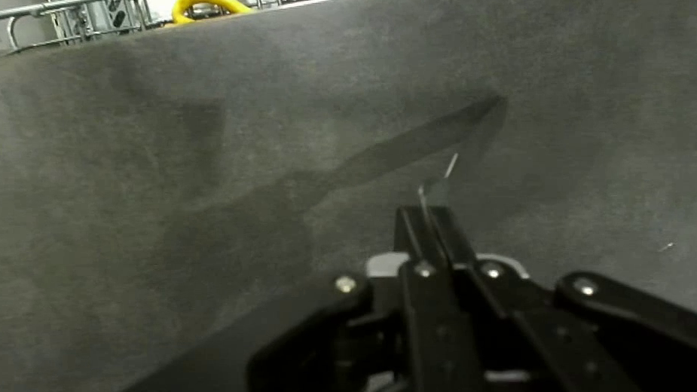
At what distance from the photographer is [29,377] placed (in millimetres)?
265

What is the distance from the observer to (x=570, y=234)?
342 millimetres

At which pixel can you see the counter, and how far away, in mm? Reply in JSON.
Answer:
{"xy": [313, 80], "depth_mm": 263}

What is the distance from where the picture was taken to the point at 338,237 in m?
0.293

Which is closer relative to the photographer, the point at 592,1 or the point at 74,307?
the point at 74,307

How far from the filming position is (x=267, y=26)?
248mm

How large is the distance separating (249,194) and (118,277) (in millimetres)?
74

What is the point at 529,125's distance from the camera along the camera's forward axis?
308 millimetres

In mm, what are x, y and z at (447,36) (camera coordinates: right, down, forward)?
(50, -80, 277)

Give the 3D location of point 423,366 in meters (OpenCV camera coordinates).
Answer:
(0.012, 0.027, 0.089)

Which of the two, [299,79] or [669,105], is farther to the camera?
[669,105]

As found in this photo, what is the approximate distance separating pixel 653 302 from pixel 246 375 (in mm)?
85

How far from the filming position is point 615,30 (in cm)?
30.5

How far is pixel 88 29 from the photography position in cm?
45.1

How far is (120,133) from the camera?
0.243 metres

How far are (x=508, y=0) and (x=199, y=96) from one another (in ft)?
0.530

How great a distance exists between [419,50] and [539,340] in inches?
7.98

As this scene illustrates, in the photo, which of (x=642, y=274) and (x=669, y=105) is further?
(x=642, y=274)
